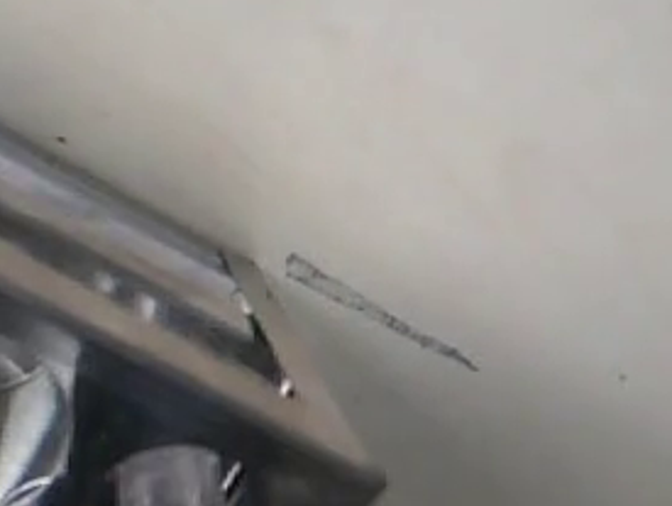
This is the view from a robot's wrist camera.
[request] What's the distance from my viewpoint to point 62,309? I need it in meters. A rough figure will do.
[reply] 0.13
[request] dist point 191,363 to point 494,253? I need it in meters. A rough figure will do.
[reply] 0.11
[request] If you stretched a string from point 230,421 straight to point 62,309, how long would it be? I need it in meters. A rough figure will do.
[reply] 0.02
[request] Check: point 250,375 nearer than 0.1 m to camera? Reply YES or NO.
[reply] NO
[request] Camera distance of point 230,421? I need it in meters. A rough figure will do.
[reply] 0.13
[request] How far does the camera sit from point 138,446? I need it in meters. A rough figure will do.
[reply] 0.13
